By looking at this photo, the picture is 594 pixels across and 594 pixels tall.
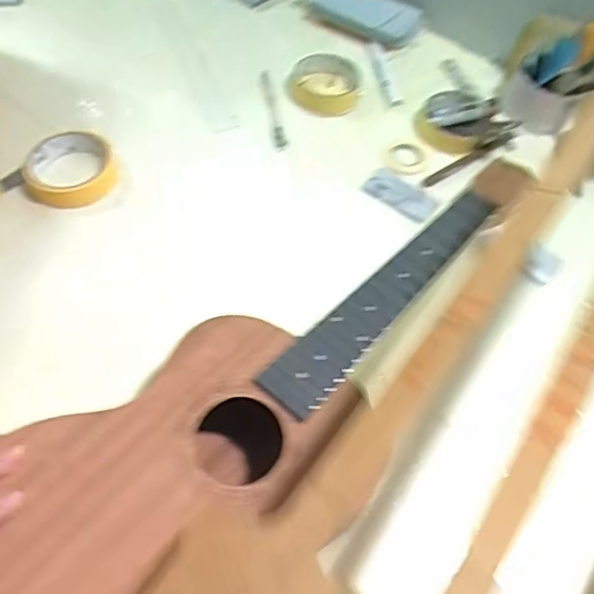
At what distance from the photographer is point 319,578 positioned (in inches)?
10.71

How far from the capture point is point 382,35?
0.743 meters

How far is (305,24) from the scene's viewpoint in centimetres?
78.7

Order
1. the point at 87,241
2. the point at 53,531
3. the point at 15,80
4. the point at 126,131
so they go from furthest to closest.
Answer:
the point at 126,131
the point at 15,80
the point at 87,241
the point at 53,531

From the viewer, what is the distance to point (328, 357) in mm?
434

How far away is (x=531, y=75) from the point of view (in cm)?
65.9

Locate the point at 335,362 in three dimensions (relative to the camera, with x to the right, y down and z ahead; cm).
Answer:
(2.8, 4.8, 43.3)

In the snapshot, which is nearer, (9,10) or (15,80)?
(15,80)

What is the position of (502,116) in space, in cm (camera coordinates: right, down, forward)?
(22.8, -19.9, 65.4)

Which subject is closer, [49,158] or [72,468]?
[72,468]

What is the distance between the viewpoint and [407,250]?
1.655ft

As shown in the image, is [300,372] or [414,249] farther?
[414,249]

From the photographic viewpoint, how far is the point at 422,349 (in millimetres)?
326

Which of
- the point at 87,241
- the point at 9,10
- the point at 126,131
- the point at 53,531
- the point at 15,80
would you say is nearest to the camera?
the point at 53,531

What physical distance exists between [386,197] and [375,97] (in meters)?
0.156

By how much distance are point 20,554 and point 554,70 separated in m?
0.669

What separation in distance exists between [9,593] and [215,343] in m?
0.196

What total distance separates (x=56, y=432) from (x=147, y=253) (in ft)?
0.877

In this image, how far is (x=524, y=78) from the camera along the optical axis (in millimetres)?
663

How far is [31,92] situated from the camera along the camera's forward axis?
31.27 inches

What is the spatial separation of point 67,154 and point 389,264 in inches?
15.59

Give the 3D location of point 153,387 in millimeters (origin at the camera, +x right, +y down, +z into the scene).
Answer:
(-101, 64, 416)

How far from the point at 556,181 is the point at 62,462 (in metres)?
0.367
